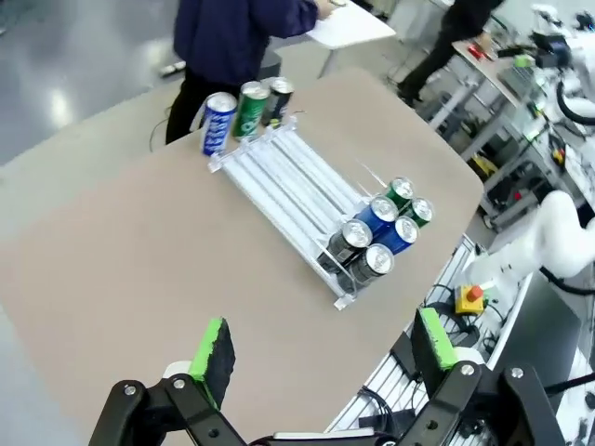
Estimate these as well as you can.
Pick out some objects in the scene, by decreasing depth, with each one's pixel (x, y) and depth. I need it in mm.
1. white table: [483, 69], 1630 mm
2. white table: [577, 178], 1583 mm
3. white table: [350, 24], 1244 mm
4. black soda can: [274, 111], 704 mm
5. green soda can: [254, 96], 606 mm
6. green soda can: [400, 190], 598 mm
7. green soda can: [421, 211], 593 mm
8. blue soda can: [219, 109], 565 mm
9. blue soda can: [381, 212], 558 mm
10. blue soda can: [404, 232], 554 mm
11. black soda can: [354, 235], 538 mm
12. black soda can: [376, 260], 530 mm

